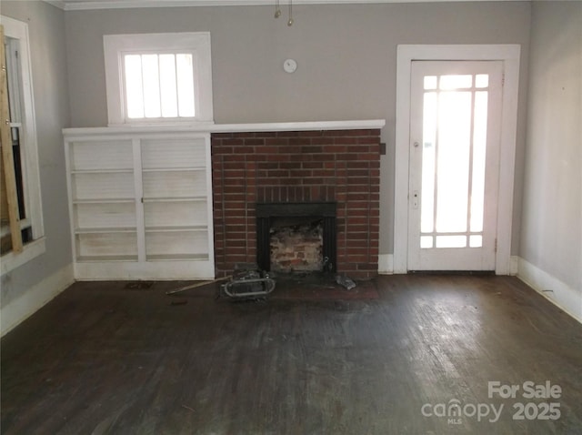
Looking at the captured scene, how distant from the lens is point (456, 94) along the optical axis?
5.00 meters

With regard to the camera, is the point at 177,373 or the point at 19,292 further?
the point at 19,292

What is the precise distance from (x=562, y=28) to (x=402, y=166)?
5.83 feet

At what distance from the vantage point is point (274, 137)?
4.99 metres

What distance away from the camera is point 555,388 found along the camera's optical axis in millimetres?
3014

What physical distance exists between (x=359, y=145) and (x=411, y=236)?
1.08 m

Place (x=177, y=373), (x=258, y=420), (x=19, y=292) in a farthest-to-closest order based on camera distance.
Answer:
(x=19, y=292)
(x=177, y=373)
(x=258, y=420)

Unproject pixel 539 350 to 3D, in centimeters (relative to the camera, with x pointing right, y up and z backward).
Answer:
(170, -91, -351)

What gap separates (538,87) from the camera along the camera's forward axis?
4.76 m

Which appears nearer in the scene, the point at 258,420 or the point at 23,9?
the point at 258,420

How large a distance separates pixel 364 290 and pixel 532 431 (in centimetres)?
229

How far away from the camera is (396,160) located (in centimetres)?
511

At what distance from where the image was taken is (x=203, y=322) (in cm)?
411

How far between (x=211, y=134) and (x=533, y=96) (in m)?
3.09

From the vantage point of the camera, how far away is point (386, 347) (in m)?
3.60

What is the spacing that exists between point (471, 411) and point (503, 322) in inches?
55.9

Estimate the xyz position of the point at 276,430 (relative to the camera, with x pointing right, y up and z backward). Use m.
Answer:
(-0.07, -1.09, -2.64)

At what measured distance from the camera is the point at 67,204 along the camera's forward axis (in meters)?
5.01

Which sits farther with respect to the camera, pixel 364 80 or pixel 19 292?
pixel 364 80

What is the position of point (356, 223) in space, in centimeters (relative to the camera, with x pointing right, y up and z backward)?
(65, -6, -511)

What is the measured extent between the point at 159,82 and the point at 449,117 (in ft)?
9.41

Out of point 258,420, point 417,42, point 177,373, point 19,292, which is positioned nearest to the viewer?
point 258,420

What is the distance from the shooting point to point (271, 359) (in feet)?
11.2
